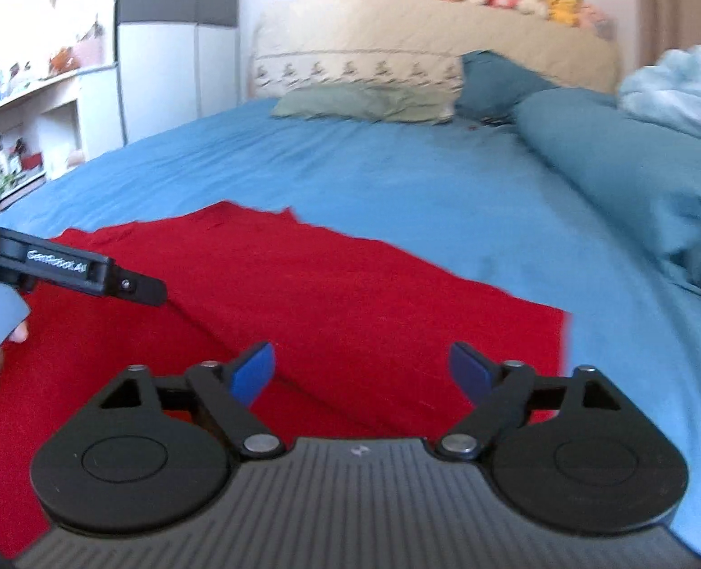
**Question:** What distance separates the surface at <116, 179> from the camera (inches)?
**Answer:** 21.9 inches.

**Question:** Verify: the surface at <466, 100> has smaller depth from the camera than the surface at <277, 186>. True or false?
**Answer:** False.

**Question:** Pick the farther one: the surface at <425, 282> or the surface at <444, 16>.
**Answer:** The surface at <444, 16>.

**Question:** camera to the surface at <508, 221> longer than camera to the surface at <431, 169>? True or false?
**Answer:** False.

